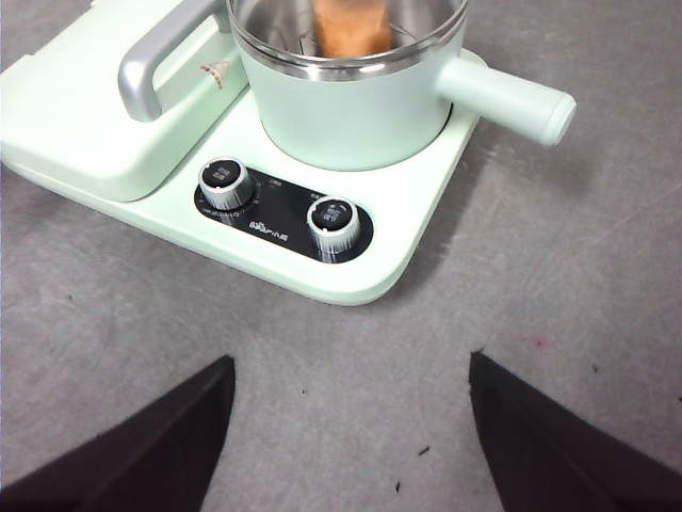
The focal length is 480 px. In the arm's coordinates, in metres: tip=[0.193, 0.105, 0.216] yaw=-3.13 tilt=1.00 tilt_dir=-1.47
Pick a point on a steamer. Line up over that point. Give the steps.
Steamer: pixel (352, 107)
Where the gripper would land: (392, 503)
Gap right in the image ≈ -0.010 m
Gap up in the image ≈ 0.200 m
Image right, in the arm's axes = (cos(yaw), sin(yaw)) = (cos(-3.13), sin(-3.13)) = (-1.000, -0.012)
Image up, in the arm's axes = (-sin(yaw), cos(yaw)) = (0.012, -1.000)
Move = gap right × image right + gap up × image up = -0.010 × (-1.000, -0.012) + 0.200 × (0.012, -1.000) = (0.012, -0.200) m
Goal = tip + move = (0.193, 0.105) + (0.012, -0.200) = (0.205, -0.095) m
Distance to move = √(0.012² + (-0.200)²) = 0.200 m
Already lined up (within 0.02 m)? 0.200 ≥ 0.02, so no
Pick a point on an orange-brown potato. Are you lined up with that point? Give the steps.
Orange-brown potato: pixel (352, 26)
Where the gripper would land: (392, 503)
Gap right in the image ≈ -0.007 m
Gap up in the image ≈ 0.257 m
Image right, in the arm's axes = (cos(yaw), sin(yaw)) = (cos(-3.13), sin(-3.13)) = (-1.000, -0.012)
Image up, in the arm's axes = (-sin(yaw), cos(yaw)) = (0.012, -1.000)
Move = gap right × image right + gap up × image up = -0.007 × (-1.000, -0.012) + 0.257 × (0.012, -1.000) = (0.010, -0.257) m
Goal = tip + move = (0.193, 0.105) + (0.010, -0.257) = (0.203, -0.152) m
Distance to move = √(0.010² + (-0.257)²) = 0.257 m
Lined up (within 0.02 m)? 0.257 ≥ 0.02, so no
